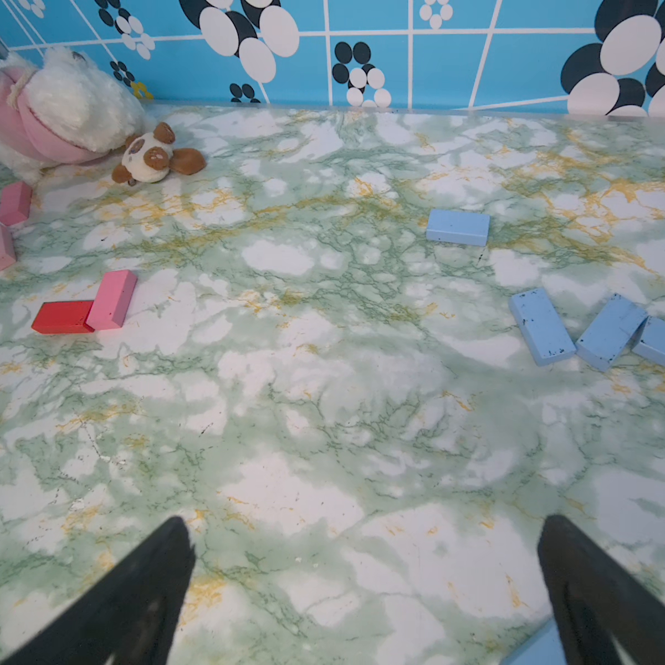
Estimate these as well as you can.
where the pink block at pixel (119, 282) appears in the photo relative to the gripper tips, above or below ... above
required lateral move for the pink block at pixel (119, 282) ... left
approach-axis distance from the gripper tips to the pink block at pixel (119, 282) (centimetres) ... 30.6
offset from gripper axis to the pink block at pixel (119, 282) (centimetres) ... left by 25.4; down by 5.0
